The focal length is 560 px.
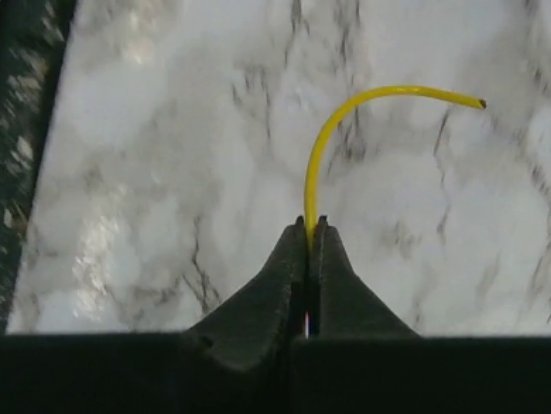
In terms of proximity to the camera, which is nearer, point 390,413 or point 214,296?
point 390,413

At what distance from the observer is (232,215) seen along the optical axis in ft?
0.725

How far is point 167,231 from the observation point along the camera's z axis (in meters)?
0.221

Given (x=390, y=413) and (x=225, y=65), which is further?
(x=225, y=65)

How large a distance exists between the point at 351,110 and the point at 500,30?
0.070 meters

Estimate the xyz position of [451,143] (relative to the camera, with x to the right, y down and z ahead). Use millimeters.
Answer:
(72, -26, 219)

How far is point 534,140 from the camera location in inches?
8.64

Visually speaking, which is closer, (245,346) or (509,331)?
(245,346)

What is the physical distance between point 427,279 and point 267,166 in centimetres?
8.0

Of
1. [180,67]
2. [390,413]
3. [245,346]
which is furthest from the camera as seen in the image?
[180,67]

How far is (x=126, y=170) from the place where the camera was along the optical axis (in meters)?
0.218

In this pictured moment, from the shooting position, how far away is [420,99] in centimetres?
21.6

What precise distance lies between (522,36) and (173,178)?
5.96 inches

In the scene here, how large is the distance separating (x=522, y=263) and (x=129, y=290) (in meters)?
0.160

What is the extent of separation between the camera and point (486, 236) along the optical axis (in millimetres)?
224

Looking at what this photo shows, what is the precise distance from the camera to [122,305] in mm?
225

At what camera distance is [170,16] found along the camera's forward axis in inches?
8.26

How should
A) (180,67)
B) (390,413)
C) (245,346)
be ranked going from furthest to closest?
(180,67)
(245,346)
(390,413)

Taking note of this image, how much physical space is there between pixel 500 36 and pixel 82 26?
163 mm

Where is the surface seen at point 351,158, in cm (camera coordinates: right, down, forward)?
(3.0, -1.9, 21.9)

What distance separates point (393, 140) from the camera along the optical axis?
0.715 feet

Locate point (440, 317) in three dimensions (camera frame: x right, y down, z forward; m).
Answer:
(0.069, 0.046, 0.229)

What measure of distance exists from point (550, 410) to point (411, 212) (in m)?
0.196
